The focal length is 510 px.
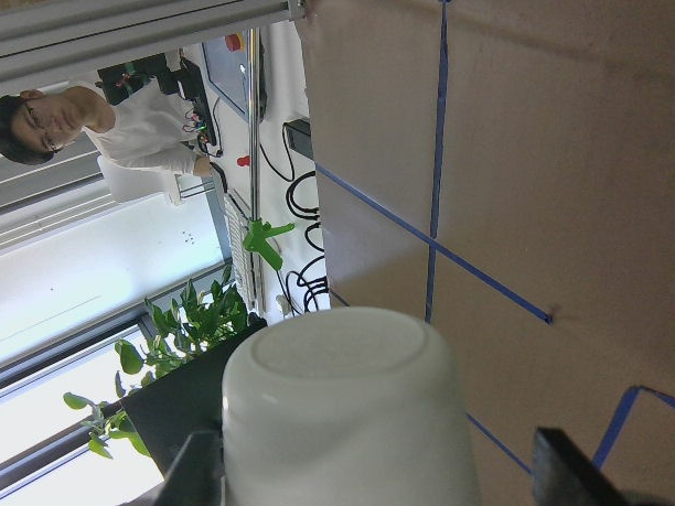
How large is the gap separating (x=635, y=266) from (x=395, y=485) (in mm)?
336

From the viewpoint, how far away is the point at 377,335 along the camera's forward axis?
145 millimetres

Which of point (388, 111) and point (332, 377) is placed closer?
point (332, 377)

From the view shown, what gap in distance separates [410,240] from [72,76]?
1.280 feet

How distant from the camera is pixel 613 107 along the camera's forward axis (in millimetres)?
346

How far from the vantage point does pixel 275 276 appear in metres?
1.345

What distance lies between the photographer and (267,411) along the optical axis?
13.5 centimetres

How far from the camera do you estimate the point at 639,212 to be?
36.2 cm

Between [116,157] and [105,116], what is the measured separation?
15.2 cm

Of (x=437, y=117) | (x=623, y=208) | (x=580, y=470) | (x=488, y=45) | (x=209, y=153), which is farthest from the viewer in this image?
(x=209, y=153)

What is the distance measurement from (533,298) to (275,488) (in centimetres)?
41.1

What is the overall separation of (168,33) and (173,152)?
1251 millimetres

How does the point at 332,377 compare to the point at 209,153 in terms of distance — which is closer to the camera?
the point at 332,377

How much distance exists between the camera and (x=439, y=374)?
132 millimetres

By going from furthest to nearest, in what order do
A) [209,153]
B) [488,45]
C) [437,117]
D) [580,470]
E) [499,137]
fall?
[209,153], [437,117], [499,137], [488,45], [580,470]

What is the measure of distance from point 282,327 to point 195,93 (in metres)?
1.154

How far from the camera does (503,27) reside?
389 millimetres

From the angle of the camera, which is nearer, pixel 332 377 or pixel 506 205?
pixel 332 377

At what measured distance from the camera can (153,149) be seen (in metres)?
1.645

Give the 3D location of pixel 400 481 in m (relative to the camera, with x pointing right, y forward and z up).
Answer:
(0.015, 0.123, -0.055)

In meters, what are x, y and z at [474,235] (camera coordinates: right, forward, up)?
(0.138, 0.516, 0.018)

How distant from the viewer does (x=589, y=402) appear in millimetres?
483

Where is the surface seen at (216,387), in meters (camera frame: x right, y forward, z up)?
(-0.254, 1.076, -0.283)
